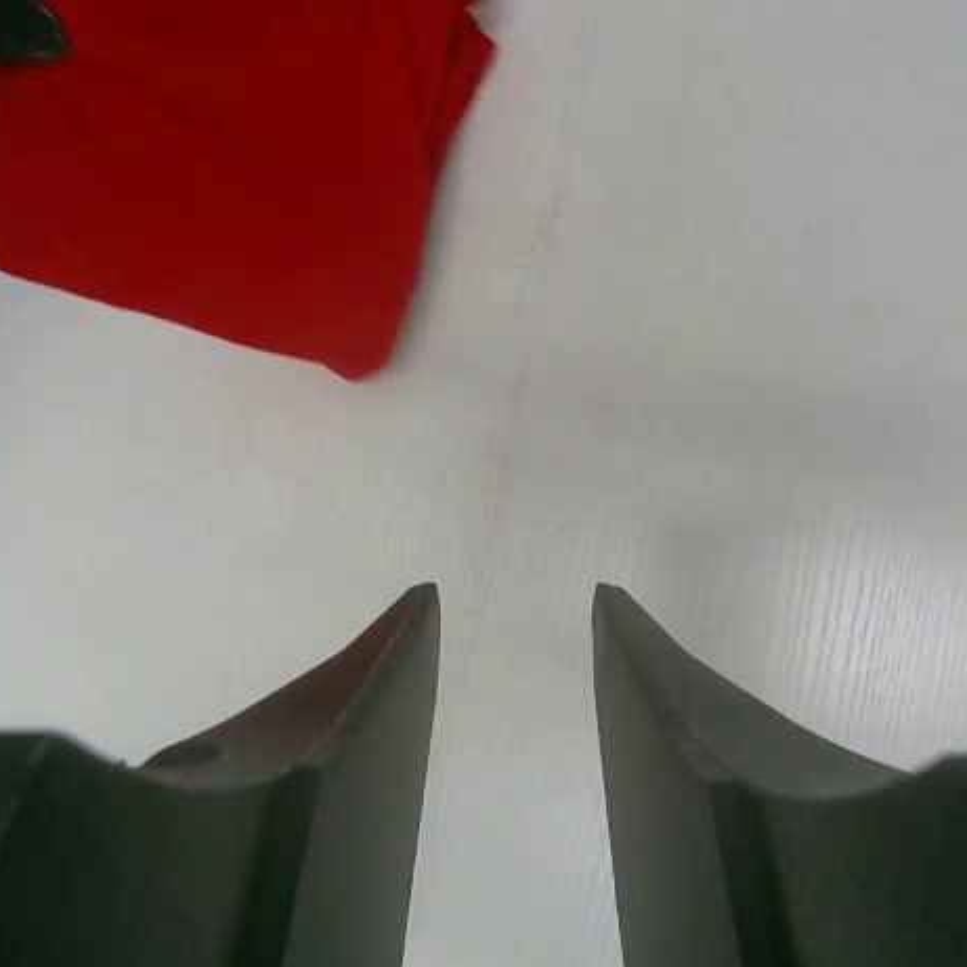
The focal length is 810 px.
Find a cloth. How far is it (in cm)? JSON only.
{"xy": [223, 168], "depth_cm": 27.8}
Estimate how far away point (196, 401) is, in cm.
40.8
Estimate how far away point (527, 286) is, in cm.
37.1
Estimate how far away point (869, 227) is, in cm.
33.1
